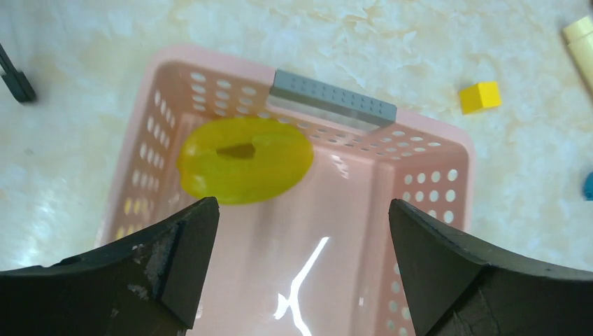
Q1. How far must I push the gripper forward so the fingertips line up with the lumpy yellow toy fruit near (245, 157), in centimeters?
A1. Approximately 4.8 cm.

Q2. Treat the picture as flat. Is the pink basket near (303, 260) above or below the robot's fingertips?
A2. In the picture, the pink basket near (303, 260) is below the robot's fingertips.

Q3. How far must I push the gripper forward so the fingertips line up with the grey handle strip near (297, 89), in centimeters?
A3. Approximately 6.4 cm.

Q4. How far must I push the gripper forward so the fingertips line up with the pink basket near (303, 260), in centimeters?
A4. Approximately 2.0 cm.

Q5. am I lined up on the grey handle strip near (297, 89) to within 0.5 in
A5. No

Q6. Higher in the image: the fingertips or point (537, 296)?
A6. In the image, the fingertips appear higher than point (537, 296).

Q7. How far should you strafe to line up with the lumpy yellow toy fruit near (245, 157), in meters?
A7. 0.035 m left, approximately.

